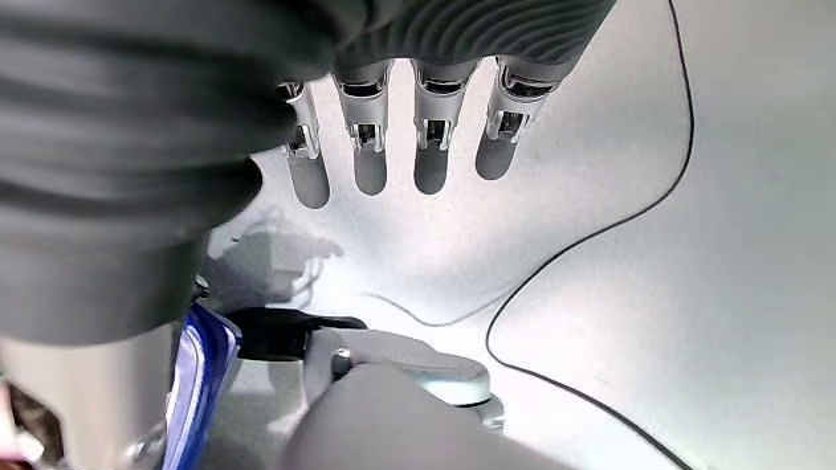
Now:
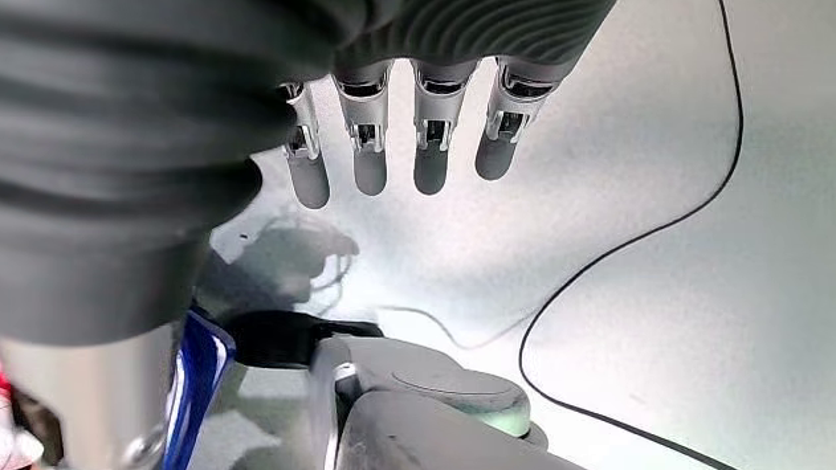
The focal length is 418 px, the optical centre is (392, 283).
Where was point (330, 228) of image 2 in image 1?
[313, 230]
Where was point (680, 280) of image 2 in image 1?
[637, 270]
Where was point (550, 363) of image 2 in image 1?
[518, 345]
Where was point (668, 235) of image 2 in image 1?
[626, 229]
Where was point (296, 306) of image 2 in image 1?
[285, 304]
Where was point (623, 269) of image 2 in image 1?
[586, 262]
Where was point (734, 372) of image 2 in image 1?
[688, 353]
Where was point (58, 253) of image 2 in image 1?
on the gripper
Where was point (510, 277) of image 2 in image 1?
[484, 271]
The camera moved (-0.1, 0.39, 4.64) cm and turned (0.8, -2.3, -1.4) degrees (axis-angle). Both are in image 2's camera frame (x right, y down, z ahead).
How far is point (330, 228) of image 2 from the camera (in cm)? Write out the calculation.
Same point in image 1: (313, 230)
Lens distortion: small
Corrected for the turn = (313, 230) rotated by (-0.8, 2.3, 1.4) degrees = (332, 235)
Parallax in y = 235 − 228 = 7 px, too small to triangulate
Estimated depth ≈ 60.0 cm
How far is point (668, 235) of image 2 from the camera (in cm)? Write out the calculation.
Same point in image 1: (626, 229)
Lens distortion: small
Corrected for the turn = (626, 229) rotated by (-0.8, 2.3, 1.4) degrees = (649, 240)
Parallax in x = 649 − 668 = -19 px
Pixels from centre = 649 − 392 = 257 px
Depth = (focal length × move right − pixels from centre × move ahead) / parallax = (418 × (-0.1) − 257 × 4.64) / (-19) = (-41.8 − 1192.48) / (-19) = -1234.28 / (-19) = 65.0 cm
